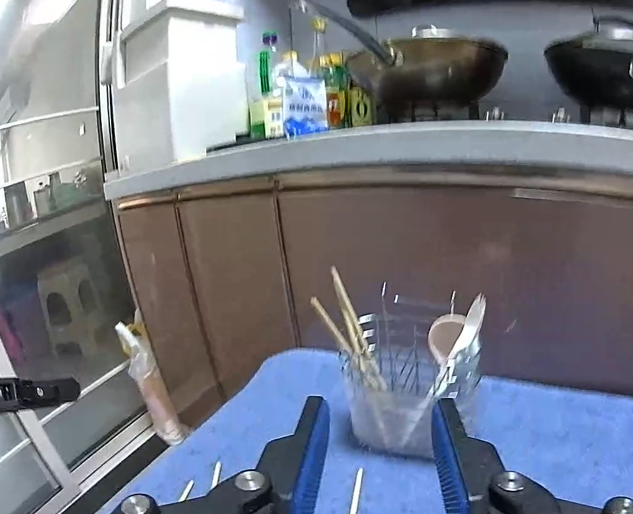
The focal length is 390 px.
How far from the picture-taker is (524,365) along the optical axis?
17.71 inches

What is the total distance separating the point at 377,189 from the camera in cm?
49.6

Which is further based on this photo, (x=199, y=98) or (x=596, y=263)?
(x=199, y=98)

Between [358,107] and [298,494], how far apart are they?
1.01 metres

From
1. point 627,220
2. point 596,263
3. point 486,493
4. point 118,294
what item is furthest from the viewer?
point 118,294

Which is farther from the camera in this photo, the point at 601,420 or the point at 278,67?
the point at 278,67

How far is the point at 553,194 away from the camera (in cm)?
37.6

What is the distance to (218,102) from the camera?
2.505 ft

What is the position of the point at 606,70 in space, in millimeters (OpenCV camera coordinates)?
(446, -331, 441)

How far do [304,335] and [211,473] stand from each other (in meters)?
0.30

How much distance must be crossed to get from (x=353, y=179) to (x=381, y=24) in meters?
0.72

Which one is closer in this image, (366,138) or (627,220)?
(627,220)

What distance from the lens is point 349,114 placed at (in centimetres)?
95.4

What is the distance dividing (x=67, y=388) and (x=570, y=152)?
1.707 ft

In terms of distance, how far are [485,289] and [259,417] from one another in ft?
1.13

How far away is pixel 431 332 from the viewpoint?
14.30 inches

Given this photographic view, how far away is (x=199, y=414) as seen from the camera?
0.95m

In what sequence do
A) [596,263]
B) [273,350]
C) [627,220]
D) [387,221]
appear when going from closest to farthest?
[627,220], [596,263], [387,221], [273,350]

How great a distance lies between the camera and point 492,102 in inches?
33.87

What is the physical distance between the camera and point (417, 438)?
0.35m

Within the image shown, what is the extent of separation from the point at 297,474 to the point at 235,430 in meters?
0.43

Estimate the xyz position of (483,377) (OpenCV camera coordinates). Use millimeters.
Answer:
(230, 165, 478)

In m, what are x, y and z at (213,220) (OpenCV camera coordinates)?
(-0.189, -0.069, 0.683)
